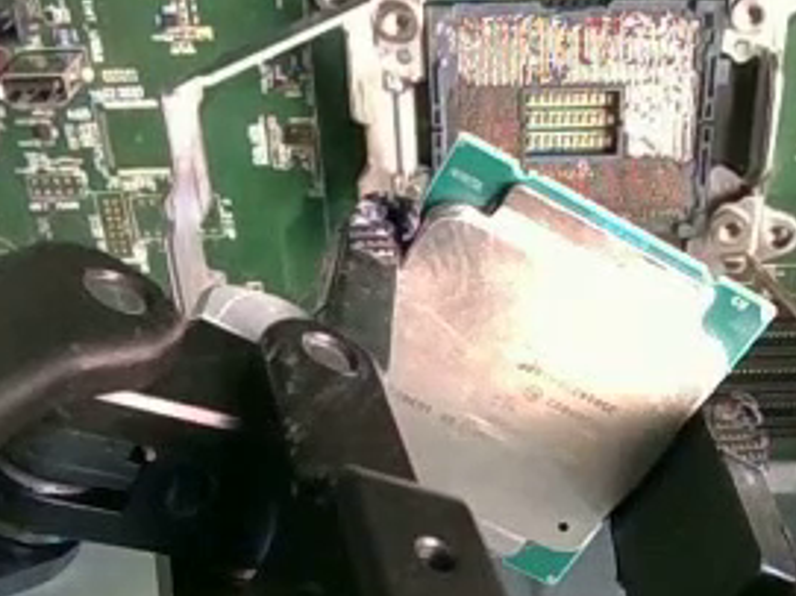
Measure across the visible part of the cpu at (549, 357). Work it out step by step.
Physical span ≈ 4.2 cm
Edges: (407, 240), (663, 452)
Span in pixels = sqrt((663 - 407)^2 + (452 - 240)^2) = 332 px
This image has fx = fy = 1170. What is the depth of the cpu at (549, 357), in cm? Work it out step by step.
Depth = focal length * physical span / span in pixels = 1170 * 4.2 / 332 = 14.8 cm
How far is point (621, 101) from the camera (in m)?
0.240
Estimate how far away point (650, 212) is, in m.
0.254
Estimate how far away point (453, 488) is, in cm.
15.2
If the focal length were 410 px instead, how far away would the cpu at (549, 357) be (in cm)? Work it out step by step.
Depth = focal length * physical span / span in pixels = 410 * 4.2 / 332 = 5.2 cm
